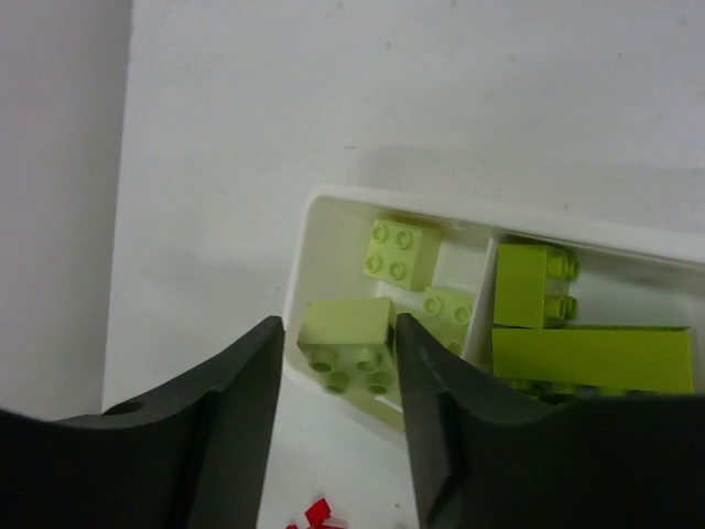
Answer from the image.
(1) Please say distance from gripper finger tip until the white tray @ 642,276.
Solution: 4.7 inches
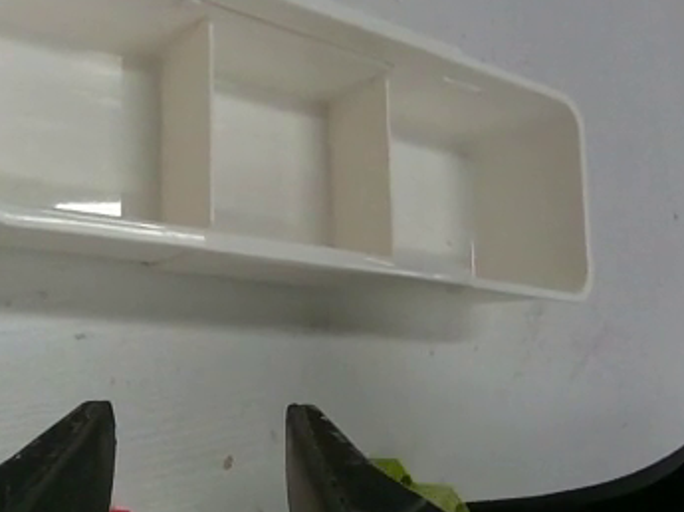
(2) Please say distance from gripper finger tip until the white tray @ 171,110.
Solution: 6.9 inches
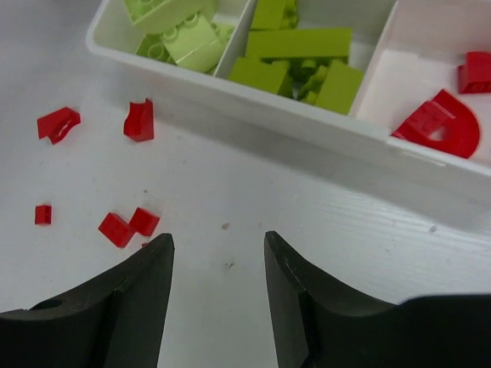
(3) Please say distance from gripper finger tip until the red lego @ 443,113.
Solution: 6.0 inches
